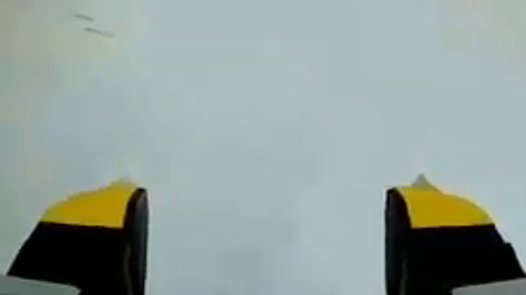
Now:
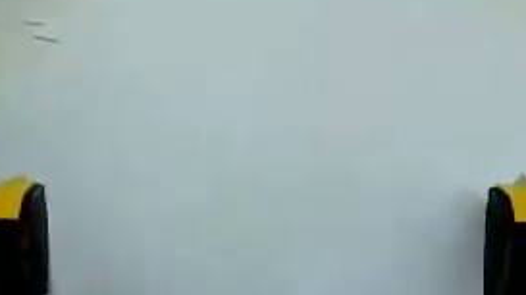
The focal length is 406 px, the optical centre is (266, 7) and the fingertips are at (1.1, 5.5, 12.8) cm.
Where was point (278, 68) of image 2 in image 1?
[288, 74]
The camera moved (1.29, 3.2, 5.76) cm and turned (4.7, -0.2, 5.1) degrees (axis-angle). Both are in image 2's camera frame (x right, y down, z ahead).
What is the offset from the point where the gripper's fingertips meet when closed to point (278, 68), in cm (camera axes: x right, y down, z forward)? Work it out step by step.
In image 1: (288, 74)
Lens distortion: small
With the camera's turn undone = (288, 74) rotated by (-4.7, 0.2, -5.1) degrees = (297, 106)
Parallax in y = 106 - 68 = 38 px
Pixels from centre = 106 - 7 = 99 px
Depth = (focal length * move down - pixels from centre * move ahead) / parallax = (406 * 3.2 - 99 * 5.76) / 38 = (1299.2 - 570.24) / 38 = 728.96 / 38 = 19.2 cm
Right of the camera = (x - centre x) * depth / focal length = (278 - 266) * 19.2 / 406 = 0.6 cm
Down from the camera = (y - centre y) * depth / focal length = (68 - 7) * 19.2 / 406 = 2.9 cm
Offset = (right, down, depth) - fingertips = (0.6, 2.9, 19.2) - (1.1, 5.5, 12.8) = (-0.5, -2.6, 6.4) cm
Would the fingertips close on that exact spot? no
